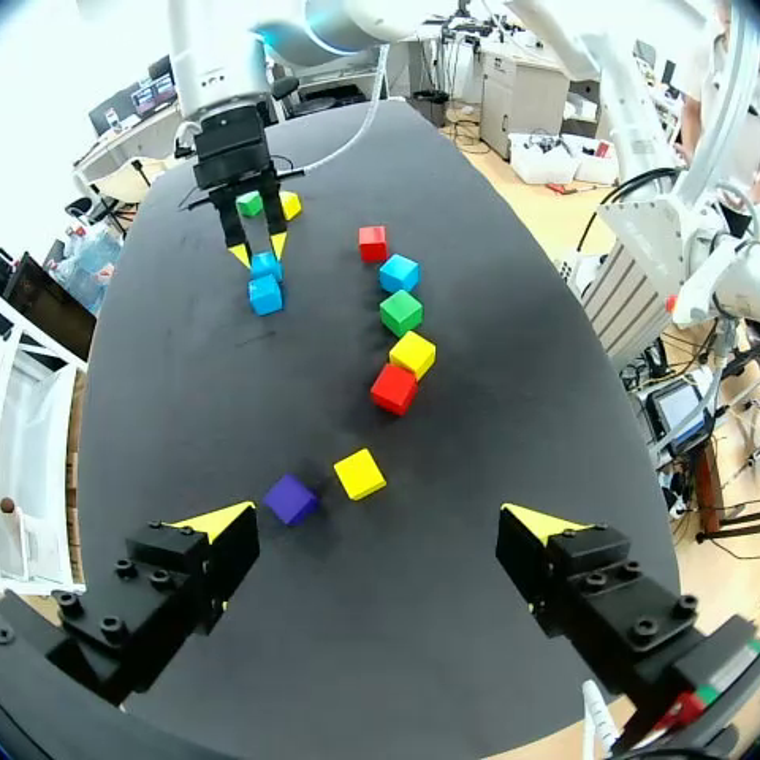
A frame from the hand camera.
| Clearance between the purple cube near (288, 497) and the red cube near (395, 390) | 0.09 m |
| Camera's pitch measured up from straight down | 25° |
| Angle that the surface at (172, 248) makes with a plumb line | 90° |
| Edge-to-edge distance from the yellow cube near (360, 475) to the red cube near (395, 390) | 0.04 m |
